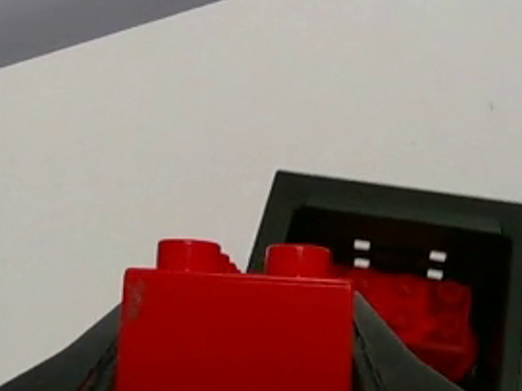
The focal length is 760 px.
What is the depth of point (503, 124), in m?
0.45
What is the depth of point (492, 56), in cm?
48.6
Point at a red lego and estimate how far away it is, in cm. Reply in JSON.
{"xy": [216, 338], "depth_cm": 10.3}
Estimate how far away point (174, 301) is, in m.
0.10
